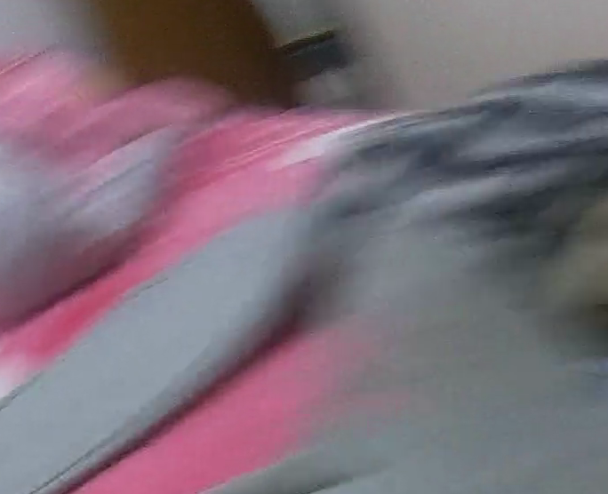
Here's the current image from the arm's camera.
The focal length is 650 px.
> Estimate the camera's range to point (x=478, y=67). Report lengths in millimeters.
1702 mm
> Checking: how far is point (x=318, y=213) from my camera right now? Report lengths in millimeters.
427 mm
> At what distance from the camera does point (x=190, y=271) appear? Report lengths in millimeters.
578 mm
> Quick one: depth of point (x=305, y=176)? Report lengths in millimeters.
701 mm
